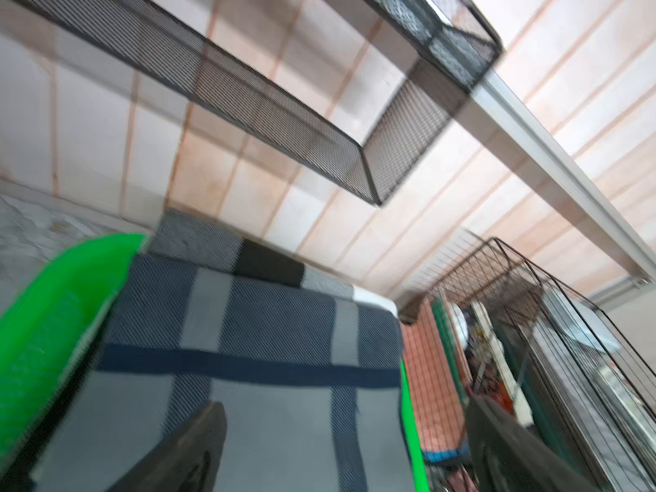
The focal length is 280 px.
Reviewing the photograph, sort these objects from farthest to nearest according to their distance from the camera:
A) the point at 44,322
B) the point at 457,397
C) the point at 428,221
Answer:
the point at 428,221
the point at 457,397
the point at 44,322

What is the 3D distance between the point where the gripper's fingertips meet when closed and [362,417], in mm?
213

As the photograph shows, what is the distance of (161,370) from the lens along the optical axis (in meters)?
0.231

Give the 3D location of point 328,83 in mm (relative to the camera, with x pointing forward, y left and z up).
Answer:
(314, -1, 171)

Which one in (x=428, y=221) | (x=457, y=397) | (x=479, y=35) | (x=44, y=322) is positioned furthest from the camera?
(x=428, y=221)

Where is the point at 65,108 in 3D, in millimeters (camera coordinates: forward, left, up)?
(320, 281, 139)

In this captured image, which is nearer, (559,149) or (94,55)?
(94,55)

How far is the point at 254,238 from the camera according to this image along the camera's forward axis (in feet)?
1.477

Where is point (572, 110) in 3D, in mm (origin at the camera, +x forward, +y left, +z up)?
(344, -323, 167)

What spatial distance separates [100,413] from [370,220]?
36.3 centimetres

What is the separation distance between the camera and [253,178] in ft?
1.266

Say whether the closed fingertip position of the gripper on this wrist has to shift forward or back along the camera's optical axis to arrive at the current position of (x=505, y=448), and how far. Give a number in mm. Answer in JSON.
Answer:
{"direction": "back", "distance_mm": 25}

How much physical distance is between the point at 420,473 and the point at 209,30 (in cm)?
46.7

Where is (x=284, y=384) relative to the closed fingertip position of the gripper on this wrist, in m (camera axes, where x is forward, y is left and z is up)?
(0.165, 0.046, -0.069)

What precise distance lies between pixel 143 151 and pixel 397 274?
1.413 feet

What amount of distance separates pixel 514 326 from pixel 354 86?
0.496 m

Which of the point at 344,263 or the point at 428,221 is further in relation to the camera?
the point at 344,263

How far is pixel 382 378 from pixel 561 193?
0.414 meters

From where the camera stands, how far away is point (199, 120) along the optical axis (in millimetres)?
335

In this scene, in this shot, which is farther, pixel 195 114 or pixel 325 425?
pixel 195 114

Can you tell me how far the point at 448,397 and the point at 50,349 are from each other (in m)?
0.441

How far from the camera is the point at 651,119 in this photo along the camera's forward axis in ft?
1.161

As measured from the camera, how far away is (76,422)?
197 mm

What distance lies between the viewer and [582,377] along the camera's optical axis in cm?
40.8

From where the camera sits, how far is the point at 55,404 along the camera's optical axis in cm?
21.2

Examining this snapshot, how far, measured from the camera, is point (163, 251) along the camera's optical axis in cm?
27.0

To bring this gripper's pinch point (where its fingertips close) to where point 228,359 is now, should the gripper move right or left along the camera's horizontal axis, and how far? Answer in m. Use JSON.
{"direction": "left", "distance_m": 0.093}
